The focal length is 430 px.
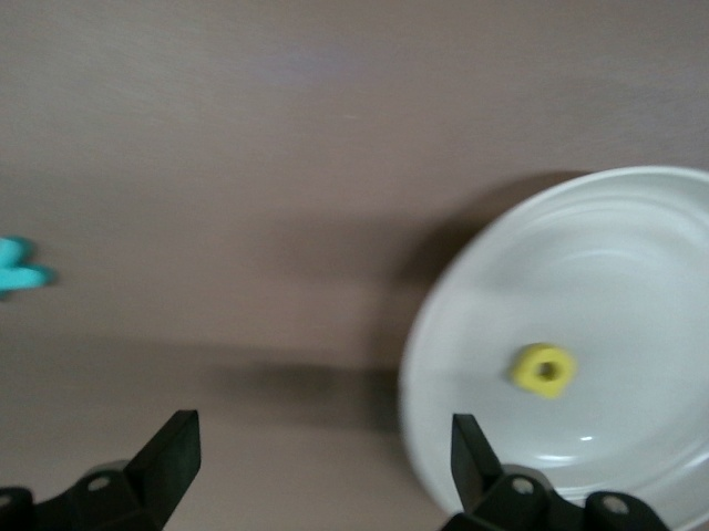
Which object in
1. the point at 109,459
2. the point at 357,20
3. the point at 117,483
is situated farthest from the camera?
the point at 109,459

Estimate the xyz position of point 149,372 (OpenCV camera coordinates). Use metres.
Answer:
(-0.103, 0.052, 0.210)

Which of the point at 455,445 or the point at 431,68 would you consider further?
the point at 431,68

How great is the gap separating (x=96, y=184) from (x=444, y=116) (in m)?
0.155

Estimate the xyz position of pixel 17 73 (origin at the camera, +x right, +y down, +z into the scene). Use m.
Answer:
(-0.139, -0.079, 0.174)

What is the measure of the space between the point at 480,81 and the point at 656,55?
0.079 metres

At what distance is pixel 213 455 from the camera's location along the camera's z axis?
0.732ft

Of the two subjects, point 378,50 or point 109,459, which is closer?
point 378,50

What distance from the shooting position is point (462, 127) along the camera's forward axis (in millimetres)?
189

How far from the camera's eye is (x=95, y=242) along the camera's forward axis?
0.632 feet

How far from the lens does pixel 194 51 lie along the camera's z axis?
176 mm

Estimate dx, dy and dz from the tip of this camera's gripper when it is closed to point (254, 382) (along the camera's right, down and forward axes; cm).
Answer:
(-4.1, -0.2, 5.0)

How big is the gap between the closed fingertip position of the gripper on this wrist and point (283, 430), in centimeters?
6.9

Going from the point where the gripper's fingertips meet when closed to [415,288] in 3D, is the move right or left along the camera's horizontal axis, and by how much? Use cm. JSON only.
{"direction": "right", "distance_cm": 3.9}

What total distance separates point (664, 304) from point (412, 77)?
0.165 metres

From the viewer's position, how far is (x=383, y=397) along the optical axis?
0.219 metres

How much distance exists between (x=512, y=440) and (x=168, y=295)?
0.188m

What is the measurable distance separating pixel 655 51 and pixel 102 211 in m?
0.254

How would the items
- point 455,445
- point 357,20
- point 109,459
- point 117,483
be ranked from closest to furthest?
1. point 117,483
2. point 455,445
3. point 357,20
4. point 109,459

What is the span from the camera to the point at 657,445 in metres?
0.229

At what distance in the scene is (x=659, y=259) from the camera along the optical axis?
0.203 m

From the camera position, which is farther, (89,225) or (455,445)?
(89,225)

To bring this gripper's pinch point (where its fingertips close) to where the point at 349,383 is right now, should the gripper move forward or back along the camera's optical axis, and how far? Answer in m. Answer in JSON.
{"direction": "forward", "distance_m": 0.053}

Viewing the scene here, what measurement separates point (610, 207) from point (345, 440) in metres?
0.172

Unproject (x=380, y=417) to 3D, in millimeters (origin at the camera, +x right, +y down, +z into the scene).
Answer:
(12, 78, 222)

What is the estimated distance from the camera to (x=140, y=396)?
213 millimetres

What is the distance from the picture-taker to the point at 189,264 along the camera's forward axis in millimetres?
197
